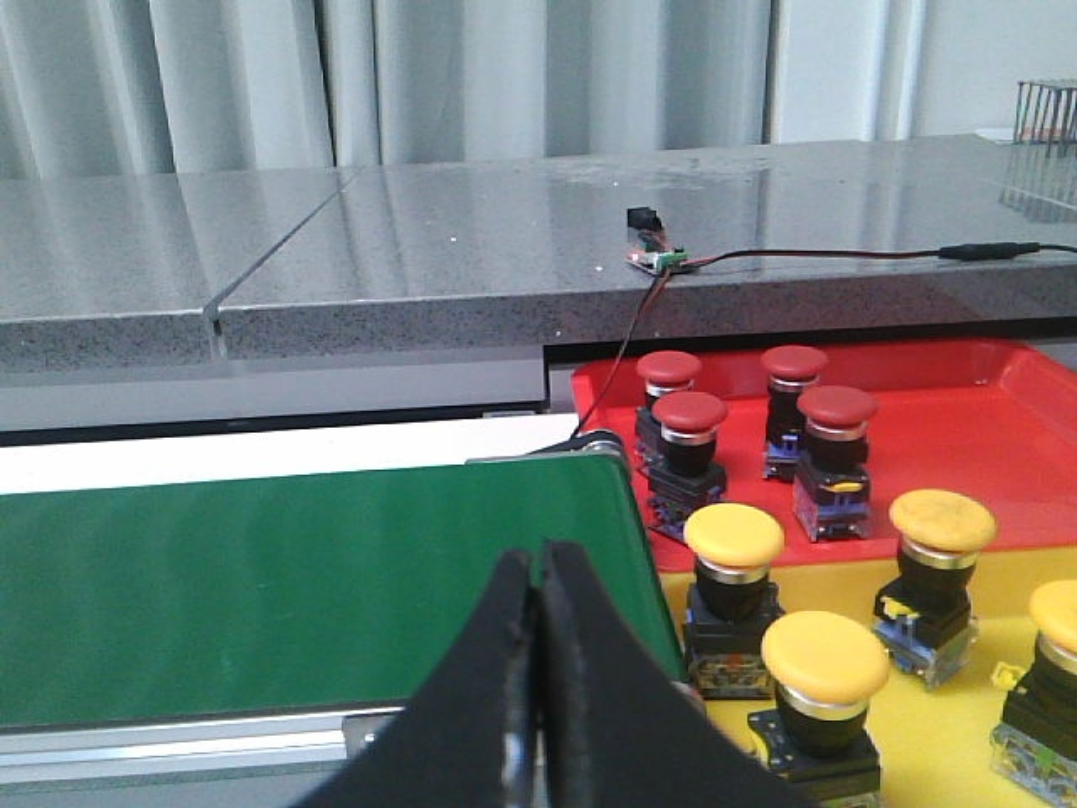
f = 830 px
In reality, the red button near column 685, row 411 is 4 cm wide.
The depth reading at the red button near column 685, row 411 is 42 cm.
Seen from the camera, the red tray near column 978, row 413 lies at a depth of 56 cm.
